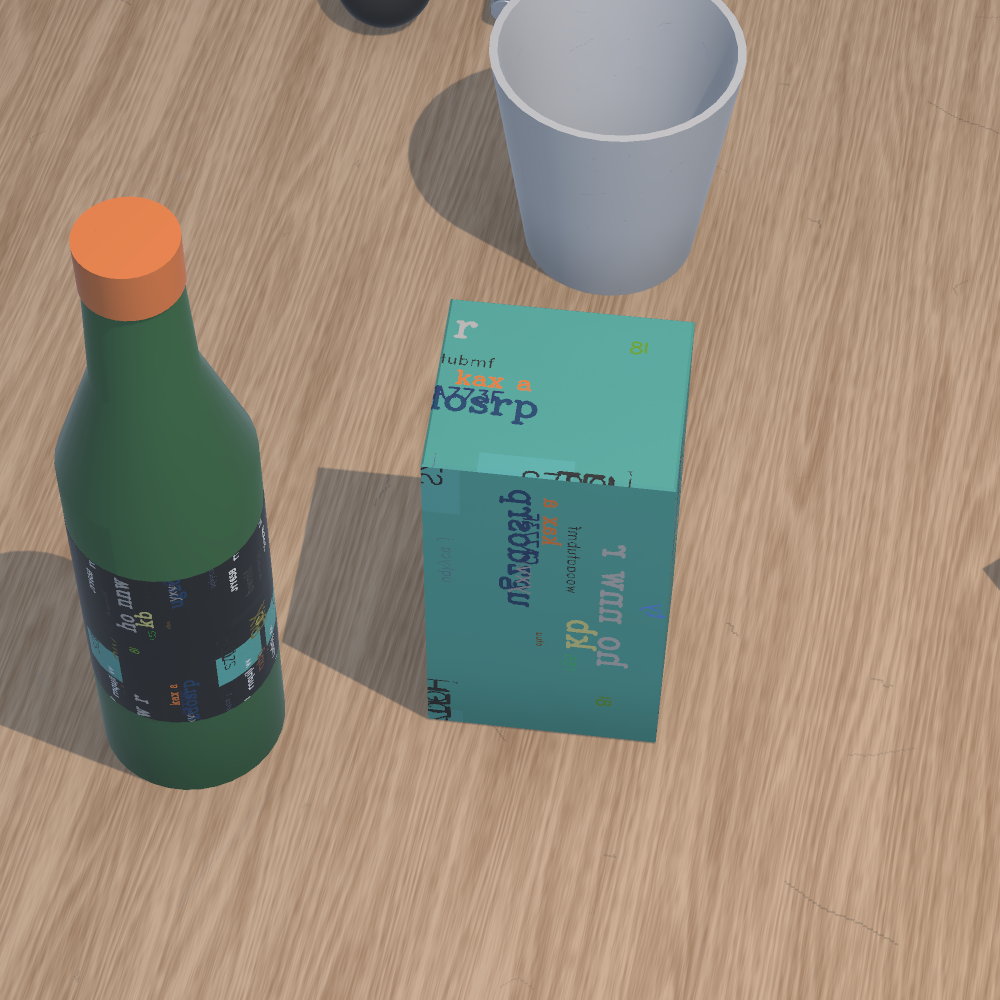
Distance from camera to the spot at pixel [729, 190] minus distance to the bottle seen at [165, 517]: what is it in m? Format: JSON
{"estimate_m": 0.276}
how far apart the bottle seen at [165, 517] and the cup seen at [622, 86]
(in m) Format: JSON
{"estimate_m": 0.327}
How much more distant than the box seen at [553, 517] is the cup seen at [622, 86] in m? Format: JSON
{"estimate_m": 0.216}
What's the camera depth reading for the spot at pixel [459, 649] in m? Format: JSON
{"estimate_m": 0.931}
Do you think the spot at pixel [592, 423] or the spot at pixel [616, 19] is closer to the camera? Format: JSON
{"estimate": "spot at pixel [592, 423]"}
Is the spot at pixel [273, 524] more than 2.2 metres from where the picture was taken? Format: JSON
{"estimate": false}
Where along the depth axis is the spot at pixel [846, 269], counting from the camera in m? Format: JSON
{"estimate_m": 1.088}
